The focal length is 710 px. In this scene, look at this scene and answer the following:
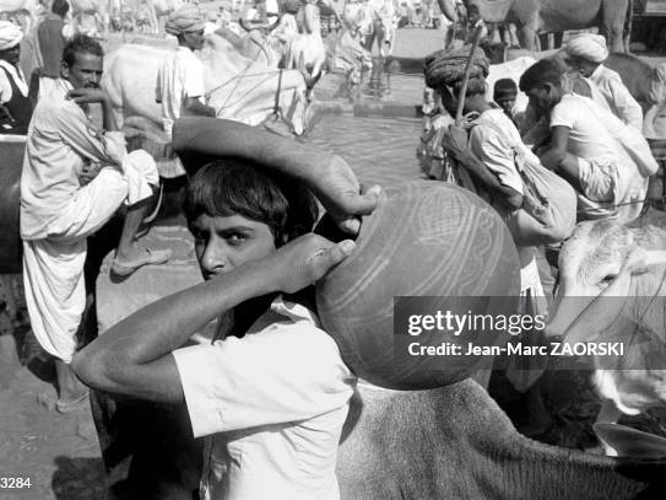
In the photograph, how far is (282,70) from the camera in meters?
10.1

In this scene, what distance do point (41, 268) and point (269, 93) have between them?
5.88 metres

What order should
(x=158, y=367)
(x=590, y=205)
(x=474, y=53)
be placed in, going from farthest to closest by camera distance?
(x=590, y=205) → (x=474, y=53) → (x=158, y=367)

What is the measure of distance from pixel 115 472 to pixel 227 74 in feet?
27.3

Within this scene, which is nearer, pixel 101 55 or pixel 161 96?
pixel 101 55

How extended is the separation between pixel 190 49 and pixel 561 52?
16.3 feet

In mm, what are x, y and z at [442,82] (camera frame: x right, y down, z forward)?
(577, -882, 3758)

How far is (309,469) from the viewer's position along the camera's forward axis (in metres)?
1.59

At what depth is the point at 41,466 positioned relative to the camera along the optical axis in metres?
4.10

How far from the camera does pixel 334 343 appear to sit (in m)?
1.57

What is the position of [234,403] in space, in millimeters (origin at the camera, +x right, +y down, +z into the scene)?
(-201, 315, 1454)

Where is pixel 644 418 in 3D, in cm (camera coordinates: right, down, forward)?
(164, 88, 375)

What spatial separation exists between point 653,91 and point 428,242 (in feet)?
28.2

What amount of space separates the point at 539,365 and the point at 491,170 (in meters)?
1.26

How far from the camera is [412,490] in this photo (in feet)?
7.84

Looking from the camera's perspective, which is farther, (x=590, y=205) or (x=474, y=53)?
(x=590, y=205)

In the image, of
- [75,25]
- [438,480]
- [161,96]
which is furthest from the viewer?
[75,25]

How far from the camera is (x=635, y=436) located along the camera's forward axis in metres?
2.07

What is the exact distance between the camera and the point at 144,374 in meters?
1.38

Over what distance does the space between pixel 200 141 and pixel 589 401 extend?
3.68 metres

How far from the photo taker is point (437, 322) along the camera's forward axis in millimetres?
1600

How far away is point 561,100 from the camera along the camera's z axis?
445cm

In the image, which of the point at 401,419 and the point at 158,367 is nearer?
the point at 158,367
